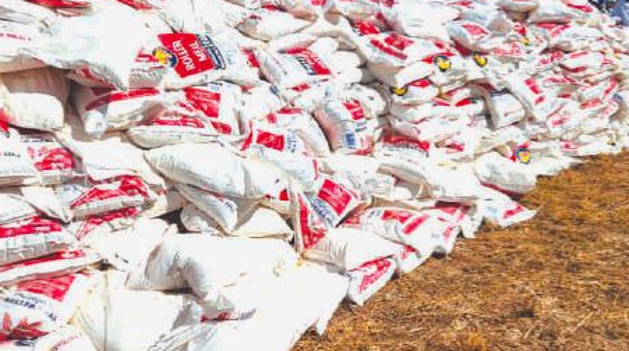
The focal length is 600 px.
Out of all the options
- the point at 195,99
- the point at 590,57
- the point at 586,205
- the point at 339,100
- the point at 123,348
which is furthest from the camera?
the point at 590,57

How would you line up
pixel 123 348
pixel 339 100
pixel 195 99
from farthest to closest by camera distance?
pixel 339 100 → pixel 195 99 → pixel 123 348

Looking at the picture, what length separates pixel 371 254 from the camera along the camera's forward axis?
8.64 ft

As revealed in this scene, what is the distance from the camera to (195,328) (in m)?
2.12

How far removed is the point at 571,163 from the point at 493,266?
7.22 ft

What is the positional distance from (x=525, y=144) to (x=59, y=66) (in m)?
3.25

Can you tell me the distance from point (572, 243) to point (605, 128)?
244 cm

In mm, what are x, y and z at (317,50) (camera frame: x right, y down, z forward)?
(16, -673, 3210)

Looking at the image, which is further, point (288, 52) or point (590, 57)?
point (590, 57)

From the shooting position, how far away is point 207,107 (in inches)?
99.4

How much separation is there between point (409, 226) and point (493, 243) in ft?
2.01

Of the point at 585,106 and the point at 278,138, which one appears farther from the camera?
the point at 585,106

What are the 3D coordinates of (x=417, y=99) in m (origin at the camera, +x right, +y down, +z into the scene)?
(0.58, -0.43, 3.35)

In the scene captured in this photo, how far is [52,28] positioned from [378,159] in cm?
171

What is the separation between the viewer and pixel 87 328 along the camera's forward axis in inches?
83.9

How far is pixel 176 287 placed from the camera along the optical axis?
2.27 meters

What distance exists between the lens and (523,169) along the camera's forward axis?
12.2 feet

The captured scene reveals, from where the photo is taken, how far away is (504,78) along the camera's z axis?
3.90 metres

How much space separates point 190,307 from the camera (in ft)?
7.18

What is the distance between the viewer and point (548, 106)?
423 cm

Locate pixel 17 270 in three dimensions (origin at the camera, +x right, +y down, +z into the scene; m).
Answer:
(-1.00, 0.32, 2.07)

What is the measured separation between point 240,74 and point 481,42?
1.78m

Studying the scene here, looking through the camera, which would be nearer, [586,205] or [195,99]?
[195,99]
